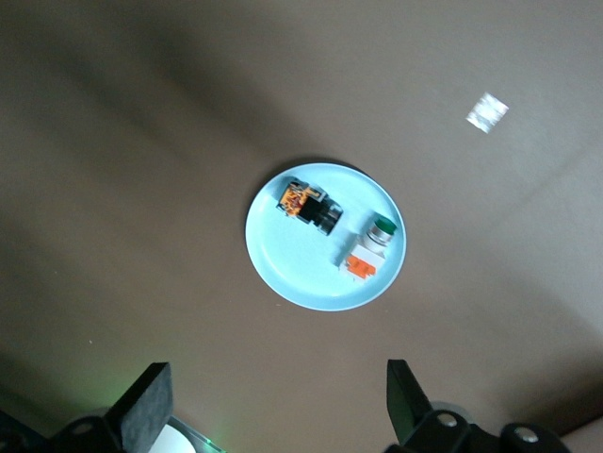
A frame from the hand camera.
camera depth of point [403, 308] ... 45.3 cm
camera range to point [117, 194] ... 46.0 cm
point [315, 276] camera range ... 45.3 cm
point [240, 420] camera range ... 58.7 cm
